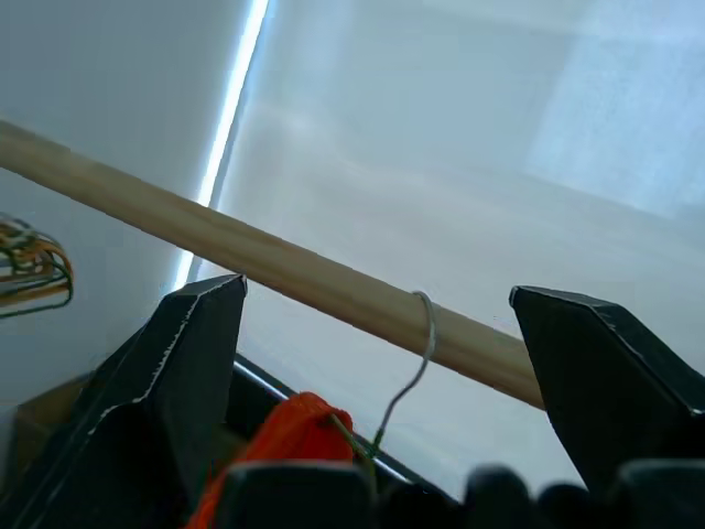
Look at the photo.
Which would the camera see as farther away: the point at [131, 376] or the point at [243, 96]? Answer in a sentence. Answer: The point at [243, 96] is further away.
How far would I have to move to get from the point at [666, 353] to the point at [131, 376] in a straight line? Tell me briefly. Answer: Estimated: 81mm.
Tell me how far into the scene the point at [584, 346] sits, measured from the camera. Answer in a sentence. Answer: The camera is 77mm from the point at [584, 346].
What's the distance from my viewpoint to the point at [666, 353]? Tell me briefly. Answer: About 67mm from the camera.
